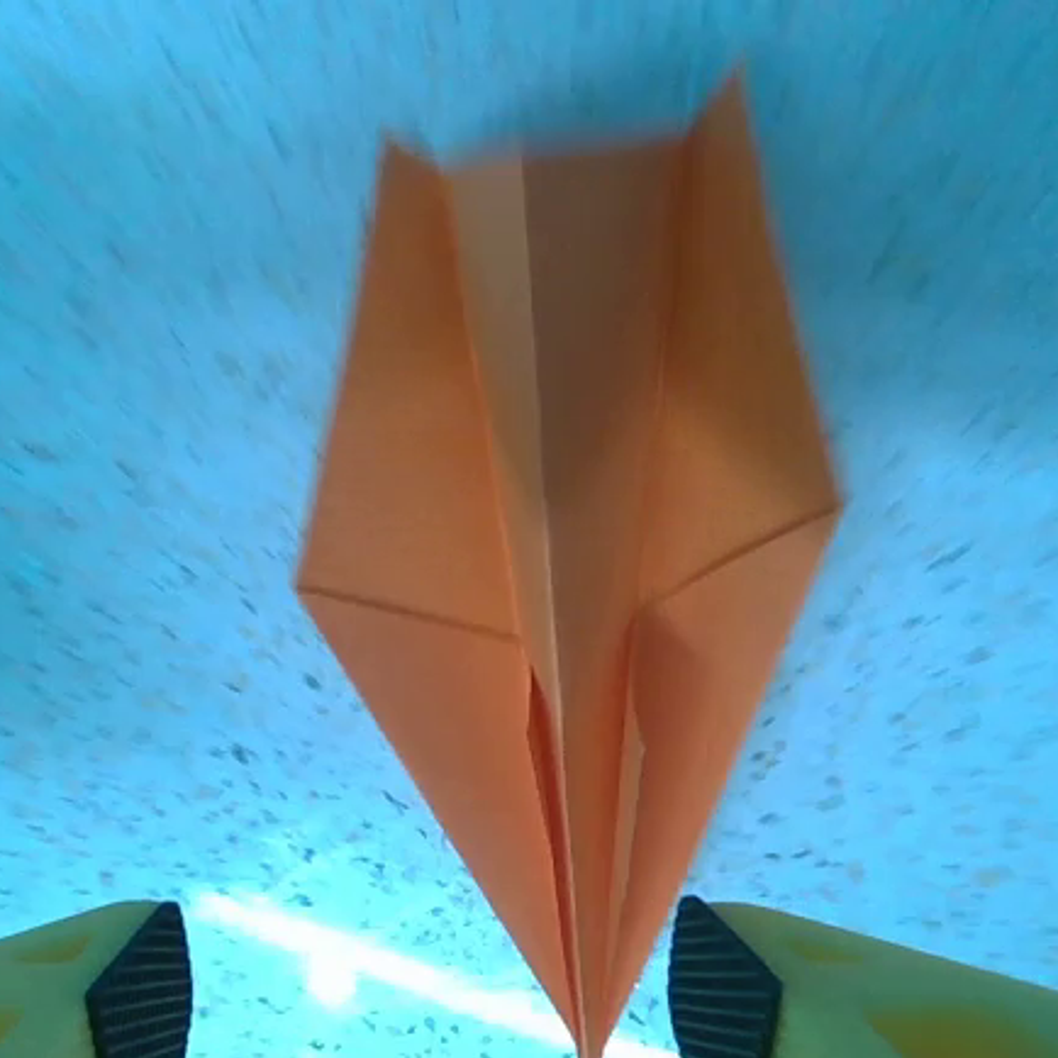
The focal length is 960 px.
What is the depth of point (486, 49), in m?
0.205
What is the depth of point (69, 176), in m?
0.234
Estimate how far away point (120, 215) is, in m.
0.231
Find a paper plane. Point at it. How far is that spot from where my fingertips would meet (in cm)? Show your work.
Where the fingertips would meet: pixel (432, 949), depth ≈ 9.3 cm
Paper plane: pixel (574, 561), depth ≈ 18.0 cm
Ahead = object depth - fingertip depth = 18.0 - 9.3 = 8.7 cm
Right of the fingertips ≈ 2.8 cm
Down from the fingertips ≈ -4.1 cm
Total distance = √(ahead² + right² + down²) = √(8.7² + 2.8² + (-4.1)²) = 10.0 cm
